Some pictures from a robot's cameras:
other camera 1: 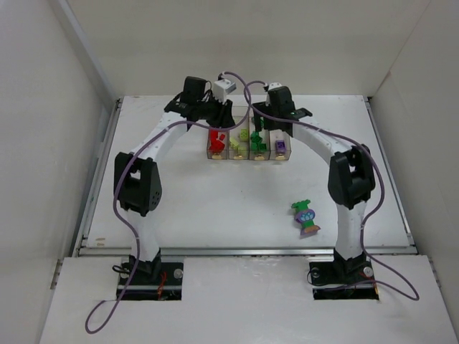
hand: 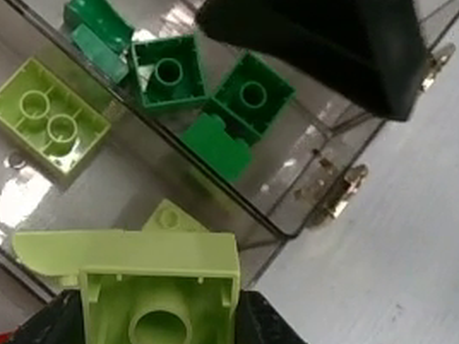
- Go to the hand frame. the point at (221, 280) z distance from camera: 5.8 inches
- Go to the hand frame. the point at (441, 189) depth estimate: 14.7 inches
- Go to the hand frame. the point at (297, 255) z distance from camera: 13.5 inches
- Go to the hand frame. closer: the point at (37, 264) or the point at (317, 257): The point at (37, 264)
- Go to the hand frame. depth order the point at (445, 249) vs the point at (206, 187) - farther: The point at (445, 249)
